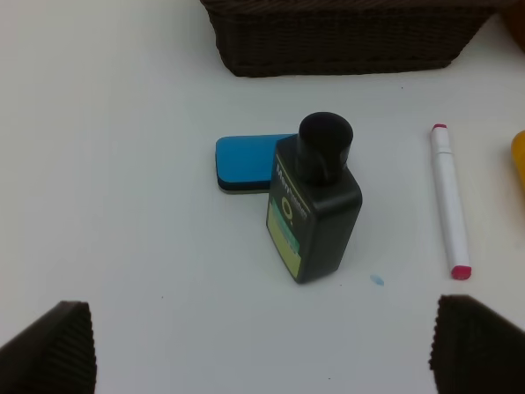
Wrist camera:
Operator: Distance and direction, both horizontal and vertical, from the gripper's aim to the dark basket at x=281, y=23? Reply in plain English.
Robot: You'd go 2.7 centimetres to the right and 2.4 centimetres up.
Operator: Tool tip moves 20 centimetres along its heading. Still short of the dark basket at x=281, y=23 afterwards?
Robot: Yes
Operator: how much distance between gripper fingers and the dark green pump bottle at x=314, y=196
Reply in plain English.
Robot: Looks like 20.5 centimetres.
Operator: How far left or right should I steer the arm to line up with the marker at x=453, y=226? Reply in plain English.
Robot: That's 15.9 centimetres to the right.
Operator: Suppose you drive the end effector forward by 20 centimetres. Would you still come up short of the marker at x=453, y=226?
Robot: Yes
